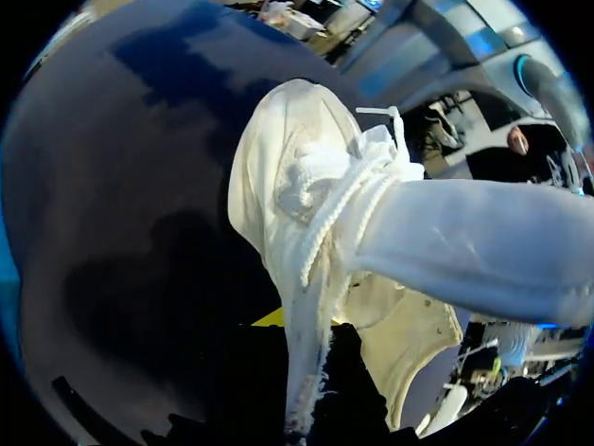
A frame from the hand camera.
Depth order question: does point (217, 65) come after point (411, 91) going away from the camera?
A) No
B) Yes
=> A
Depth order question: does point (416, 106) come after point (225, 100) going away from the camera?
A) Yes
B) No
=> A
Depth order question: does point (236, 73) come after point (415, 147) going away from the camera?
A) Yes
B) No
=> B
